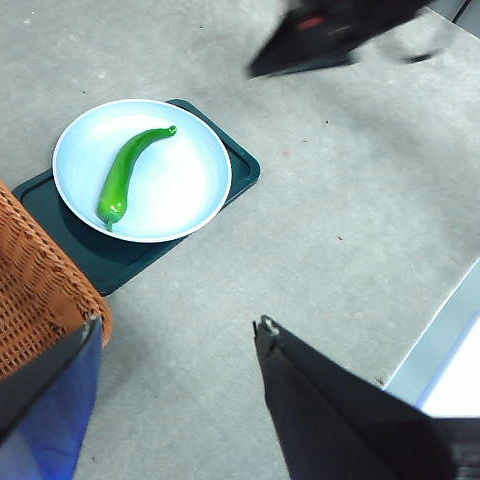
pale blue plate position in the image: <183, 190>
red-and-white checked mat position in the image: No red-and-white checked mat visible
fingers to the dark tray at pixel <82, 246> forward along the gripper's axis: 34cm
